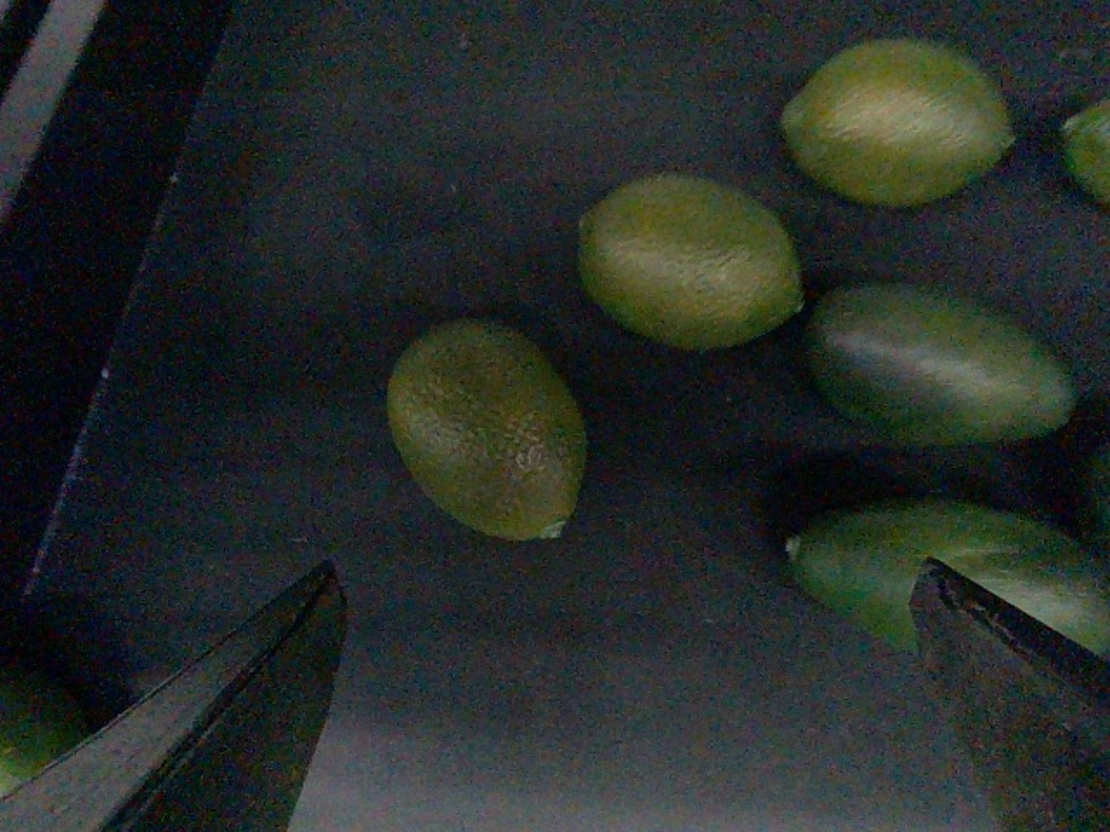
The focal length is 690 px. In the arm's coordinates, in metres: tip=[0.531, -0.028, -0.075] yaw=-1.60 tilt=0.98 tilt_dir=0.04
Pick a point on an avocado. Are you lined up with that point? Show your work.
Avocado: pixel (486, 429)
Spot straight below the gripper: (619, 682)
Error right in the image ≈ -0.041 m
Error up in the image ≈ 0.074 m
Image right, in the arm's axes = (cos(yaw), sin(yaw)) = (cos(-1.60), sin(-1.60)) = (-0.029, -1.000)
Image up, in the arm's axes = (-sin(yaw), cos(yaw)) = (1.000, -0.029)
Move = error right × image right + error up × image up = -0.041 × (-0.029, -1.000) + 0.074 × (1.000, -0.029) = (0.075, 0.039) m
Goal = tip + move = (0.531, -0.028) + (0.075, 0.039) = (0.606, 0.011) m
Distance to move = √(0.075² + 0.039²) = 0.085 m
Lined up (within 0.02 m)? 0.085 ≥ 0.02, so no
